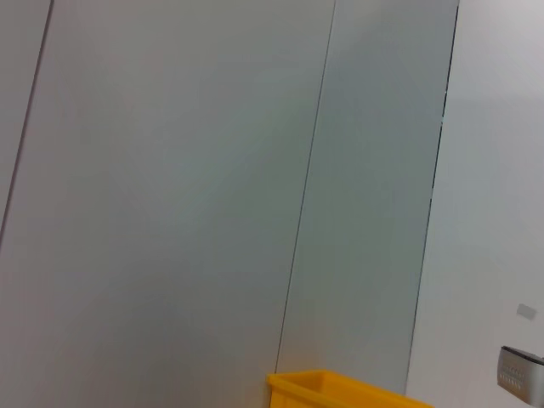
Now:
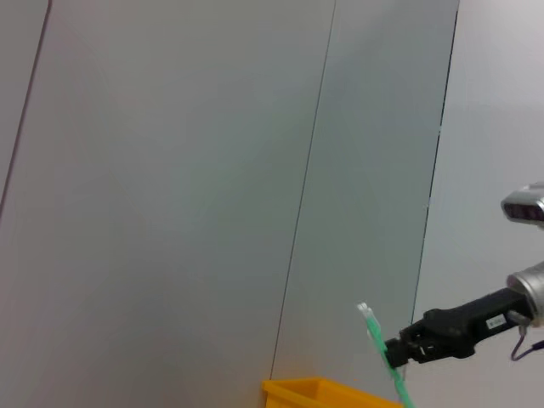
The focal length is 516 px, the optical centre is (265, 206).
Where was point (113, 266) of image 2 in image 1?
[117, 264]
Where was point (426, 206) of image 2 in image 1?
[429, 199]
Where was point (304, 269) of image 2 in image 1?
[308, 263]
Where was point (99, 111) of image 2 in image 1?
[101, 111]
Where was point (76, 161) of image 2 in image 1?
[78, 160]
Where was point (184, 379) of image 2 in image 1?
[190, 374]
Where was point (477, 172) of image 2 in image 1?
[480, 164]
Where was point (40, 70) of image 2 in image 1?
[41, 71]
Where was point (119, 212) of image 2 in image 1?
[122, 210]
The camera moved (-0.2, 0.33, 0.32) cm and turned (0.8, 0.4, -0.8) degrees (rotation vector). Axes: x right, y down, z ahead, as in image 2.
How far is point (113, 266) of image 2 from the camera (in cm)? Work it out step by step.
Match in image 1: (117, 264)
Lens distortion: small
With the camera's turn undone = (117, 264) rotated by (-0.8, -0.4, 0.8) degrees = (112, 269)
Shift in y = 269 - 266 = 3 px, too small to triangulate
Estimated depth ~ 52.6 cm
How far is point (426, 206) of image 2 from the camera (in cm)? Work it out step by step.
Match in image 1: (429, 199)
Lens distortion: small
With the camera's turn undone = (429, 199) rotated by (-0.8, -0.4, 0.8) degrees = (425, 208)
Shift in y = 208 - 206 = 2 px, too small to triangulate
Estimated depth ~ 104.5 cm
